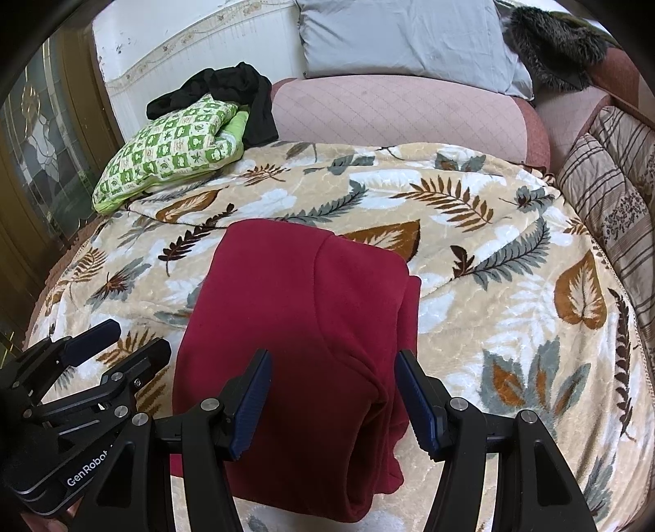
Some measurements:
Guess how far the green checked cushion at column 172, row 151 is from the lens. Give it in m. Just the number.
0.44
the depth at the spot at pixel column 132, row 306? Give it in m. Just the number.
0.27
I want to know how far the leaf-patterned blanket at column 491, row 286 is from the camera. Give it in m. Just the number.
0.26
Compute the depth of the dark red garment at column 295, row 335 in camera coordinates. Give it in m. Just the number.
0.18
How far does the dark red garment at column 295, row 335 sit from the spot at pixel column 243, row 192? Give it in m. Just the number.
0.37
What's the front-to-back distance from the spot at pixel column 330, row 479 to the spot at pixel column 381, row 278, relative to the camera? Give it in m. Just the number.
0.09
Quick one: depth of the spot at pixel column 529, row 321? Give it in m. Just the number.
0.22
